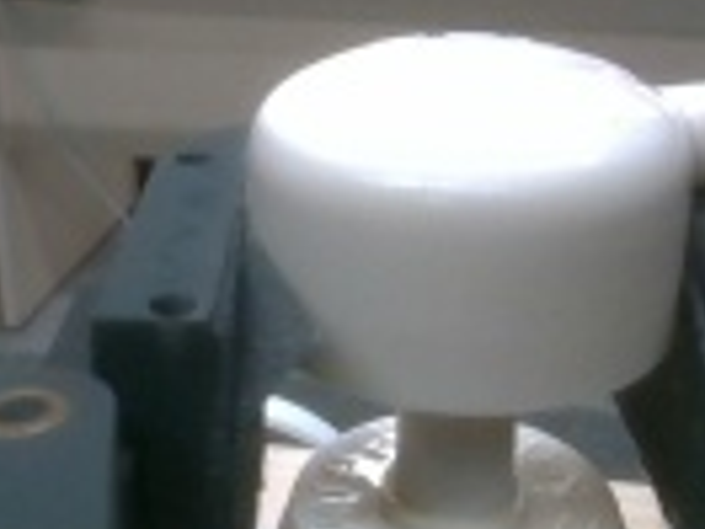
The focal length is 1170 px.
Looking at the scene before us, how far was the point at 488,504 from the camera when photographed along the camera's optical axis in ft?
0.306

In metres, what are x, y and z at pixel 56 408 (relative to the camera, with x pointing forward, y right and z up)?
(0.071, -0.018, -0.009)

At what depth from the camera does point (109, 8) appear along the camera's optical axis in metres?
1.681

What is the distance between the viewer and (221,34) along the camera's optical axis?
1.673 m

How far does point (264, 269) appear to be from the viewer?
88 millimetres

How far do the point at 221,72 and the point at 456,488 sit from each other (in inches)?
65.00

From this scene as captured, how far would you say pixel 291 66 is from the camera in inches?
66.16

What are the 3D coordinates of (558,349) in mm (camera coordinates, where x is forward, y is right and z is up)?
(81, 14, -6)

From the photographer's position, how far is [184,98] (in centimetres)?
173.7

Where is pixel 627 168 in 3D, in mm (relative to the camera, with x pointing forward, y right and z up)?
(80, 19, 7)

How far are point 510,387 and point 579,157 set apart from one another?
0.017m

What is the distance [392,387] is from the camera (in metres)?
0.083

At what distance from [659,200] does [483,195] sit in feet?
0.046

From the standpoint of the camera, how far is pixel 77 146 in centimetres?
181.0

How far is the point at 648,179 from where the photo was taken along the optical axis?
81mm
